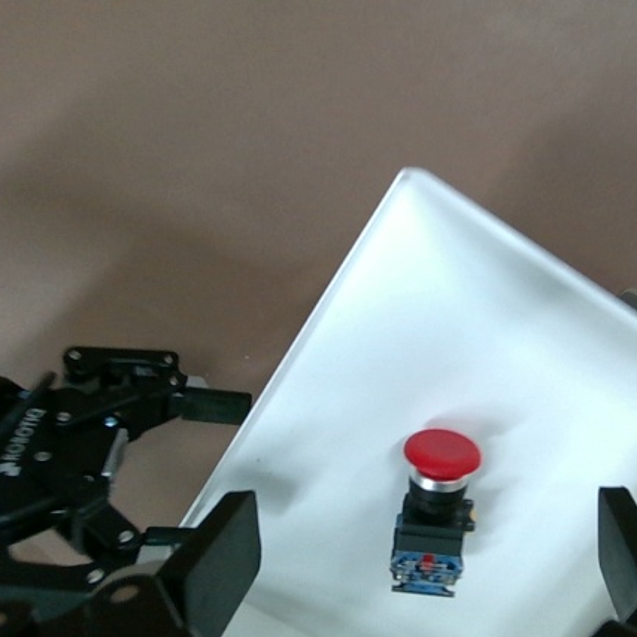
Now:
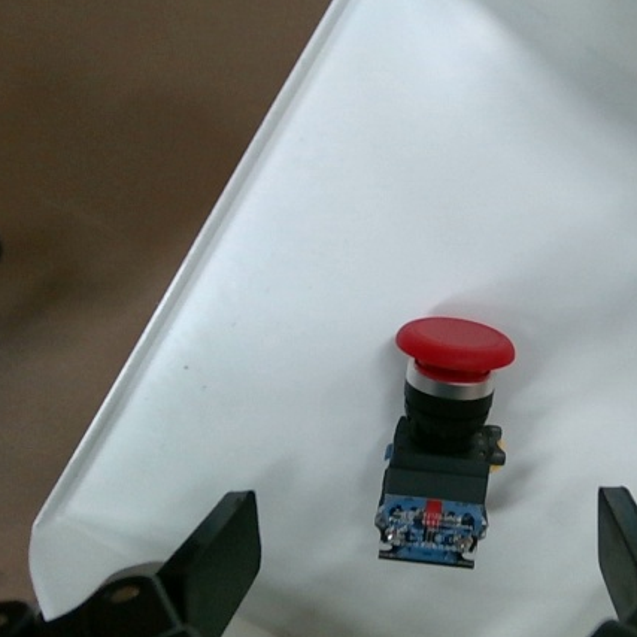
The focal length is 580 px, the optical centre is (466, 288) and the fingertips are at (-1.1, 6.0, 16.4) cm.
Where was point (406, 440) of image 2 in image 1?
[409, 515]
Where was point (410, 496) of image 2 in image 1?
[412, 551]
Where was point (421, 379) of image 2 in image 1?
[419, 478]
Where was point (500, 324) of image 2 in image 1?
[471, 434]
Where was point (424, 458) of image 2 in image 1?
[421, 528]
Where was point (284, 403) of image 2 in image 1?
[324, 485]
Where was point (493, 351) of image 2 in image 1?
[466, 461]
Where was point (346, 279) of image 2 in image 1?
[368, 404]
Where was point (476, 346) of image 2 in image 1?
[455, 458]
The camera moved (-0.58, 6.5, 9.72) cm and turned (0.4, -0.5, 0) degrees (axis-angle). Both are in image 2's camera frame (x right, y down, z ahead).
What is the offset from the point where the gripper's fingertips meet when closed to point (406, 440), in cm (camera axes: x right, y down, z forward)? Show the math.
Match in image 1: (409, 515)
Lens distortion: small
Without the rotation = (409, 515) rotated by (-0.4, 0.5, 0) degrees = (414, 519)
Shift in y = 519 - 440 = 79 px
Pixels from centre = 519 - 288 = 231 px
Depth = (focal length * move down - pixels from centre * move ahead) / shift = (580 * 6.5 - 231 * 9.72) / 79 = (3770 - 2245.32) / 79 = 1524.68 / 79 = 19.3 cm
Right of the camera = (x - centre x) * depth / focal length = (406 - 466) * 19.3 / 580 = -2.0 cm
Down from the camera = (y - centre y) * depth / focal length = (440 - 288) * 19.3 / 580 = 5.1 cm
Offset = (right, down, depth) - fingertips = (-2.0, 5.1, 19.3) - (-1.1, 6.0, 16.4) = (-0.9, -0.9, 2.9) cm
Is that point where the fingertips would close? no
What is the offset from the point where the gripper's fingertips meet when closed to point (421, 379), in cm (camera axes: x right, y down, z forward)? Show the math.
Match in image 1: (419, 478)
Lens distortion: small
Without the rotation = (419, 478) rotated by (-0.4, 0.5, 0) degrees = (424, 482)
Shift in y = 482 - 379 = 103 px
Pixels from centre = 482 - 288 = 194 px
Depth = (focal length * move down - pixels from centre * move ahead) / shift = (580 * 6.5 - 194 * 9.72) / 103 = (3770 - 1885.68) / 103 = 1884.32 / 103 = 18.3 cm
Right of the camera = (x - centre x) * depth / focal length = (421 - 466) * 18.3 / 580 = -1.4 cm
Down from the camera = (y - centre y) * depth / focal length = (379 - 288) * 18.3 / 580 = 2.9 cm
Offset = (right, down, depth) - fingertips = (-1.4, 2.9, 18.3) - (-1.1, 6.0, 16.4) = (-0.3, -3.1, 1.9) cm
Is that point where the fingertips would close? no
